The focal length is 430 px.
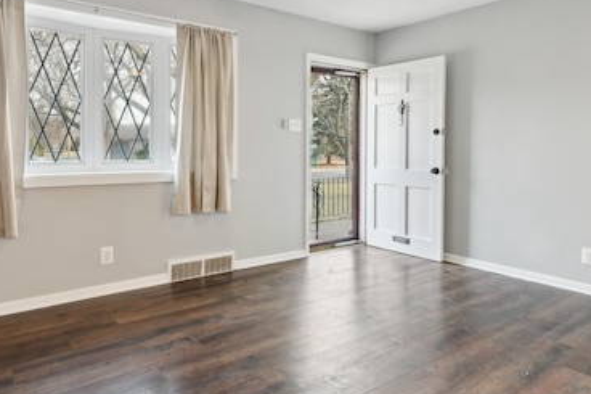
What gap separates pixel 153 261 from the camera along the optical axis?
11.8ft

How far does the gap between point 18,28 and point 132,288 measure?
215cm

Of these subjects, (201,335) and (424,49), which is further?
(424,49)

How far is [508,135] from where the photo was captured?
421 cm

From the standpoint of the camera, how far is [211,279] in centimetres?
385

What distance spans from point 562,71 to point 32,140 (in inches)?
171

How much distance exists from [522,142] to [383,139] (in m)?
1.39

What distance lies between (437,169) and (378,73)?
1314 mm

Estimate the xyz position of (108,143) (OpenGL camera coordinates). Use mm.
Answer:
(-1563, 444, -3385)

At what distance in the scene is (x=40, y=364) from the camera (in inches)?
89.3

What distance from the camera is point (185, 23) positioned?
353 cm

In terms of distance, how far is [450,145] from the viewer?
4611 millimetres

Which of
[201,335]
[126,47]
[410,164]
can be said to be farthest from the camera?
[410,164]

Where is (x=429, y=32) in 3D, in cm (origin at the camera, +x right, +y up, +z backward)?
(141, 177, -467)

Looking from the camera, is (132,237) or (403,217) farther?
(403,217)

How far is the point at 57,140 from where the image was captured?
3.12m

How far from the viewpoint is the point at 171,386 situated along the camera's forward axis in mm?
2137

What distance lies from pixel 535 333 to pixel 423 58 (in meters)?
2.92

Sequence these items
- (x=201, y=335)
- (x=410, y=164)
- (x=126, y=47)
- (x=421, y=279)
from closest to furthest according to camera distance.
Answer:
(x=201, y=335) < (x=126, y=47) < (x=421, y=279) < (x=410, y=164)

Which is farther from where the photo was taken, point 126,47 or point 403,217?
point 403,217

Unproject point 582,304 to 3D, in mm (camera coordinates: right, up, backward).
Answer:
(2128, -789, -3583)

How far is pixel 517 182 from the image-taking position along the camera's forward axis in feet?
13.7

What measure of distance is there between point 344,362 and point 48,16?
314 centimetres
